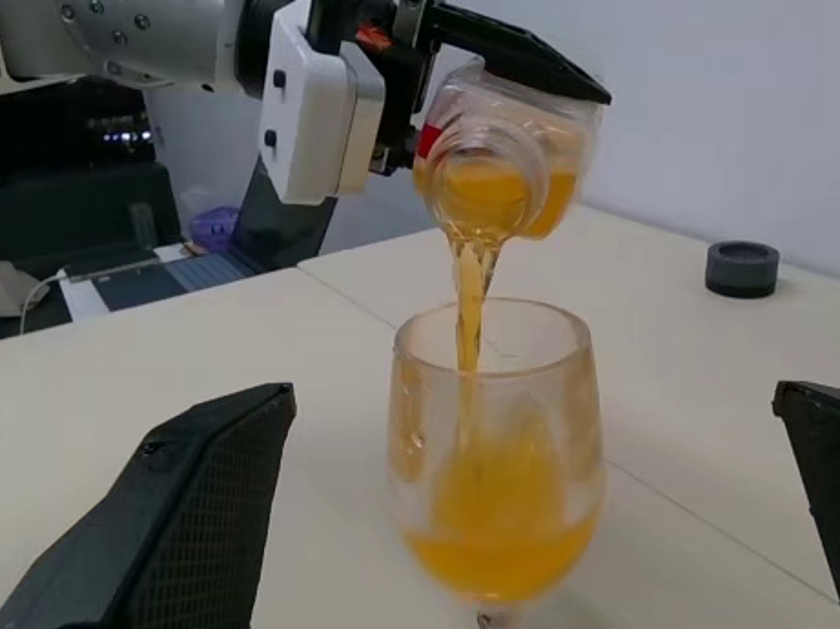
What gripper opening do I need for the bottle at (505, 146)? 5.9 cm
